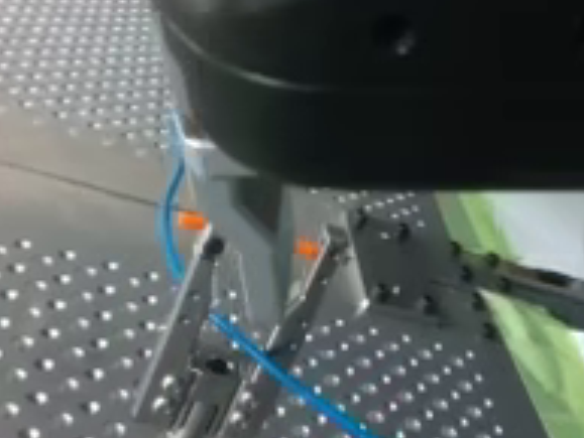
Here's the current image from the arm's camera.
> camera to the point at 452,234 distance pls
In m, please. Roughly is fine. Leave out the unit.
0.63
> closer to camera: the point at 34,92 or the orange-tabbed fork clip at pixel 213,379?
orange-tabbed fork clip at pixel 213,379
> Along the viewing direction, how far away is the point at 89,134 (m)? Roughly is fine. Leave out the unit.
0.56
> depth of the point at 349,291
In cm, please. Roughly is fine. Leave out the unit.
52
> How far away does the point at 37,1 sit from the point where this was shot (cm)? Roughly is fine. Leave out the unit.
69
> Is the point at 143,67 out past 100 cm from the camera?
no
